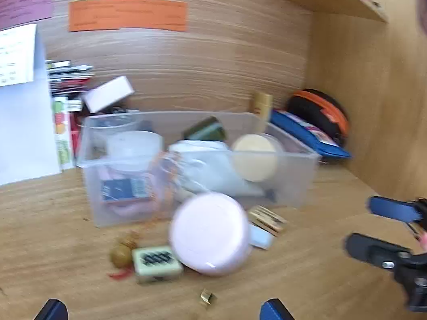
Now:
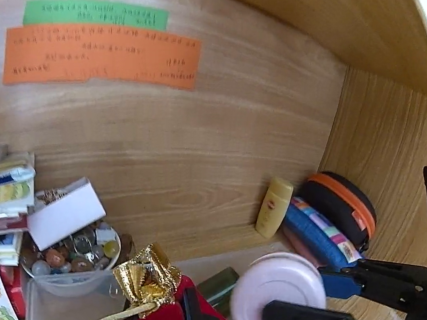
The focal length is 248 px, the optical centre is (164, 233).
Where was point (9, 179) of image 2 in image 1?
[77, 71]
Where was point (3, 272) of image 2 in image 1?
[70, 116]
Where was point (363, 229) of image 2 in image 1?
[333, 121]
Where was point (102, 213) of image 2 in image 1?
[131, 92]
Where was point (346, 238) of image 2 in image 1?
[319, 129]
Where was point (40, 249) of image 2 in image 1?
[92, 112]
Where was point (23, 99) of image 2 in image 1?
[82, 40]
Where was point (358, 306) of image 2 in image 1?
[339, 182]
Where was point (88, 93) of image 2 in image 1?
[120, 36]
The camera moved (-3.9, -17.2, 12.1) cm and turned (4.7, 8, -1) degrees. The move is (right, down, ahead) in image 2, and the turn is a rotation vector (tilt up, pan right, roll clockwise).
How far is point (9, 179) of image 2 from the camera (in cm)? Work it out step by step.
Same point in image 1: (77, 71)
Lens distortion: too large to triangulate
Estimated depth ≈ 16.8 cm
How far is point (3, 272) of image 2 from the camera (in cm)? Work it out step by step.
Same point in image 1: (70, 116)
Lens distortion: too large to triangulate
Estimated depth ≈ 16.7 cm
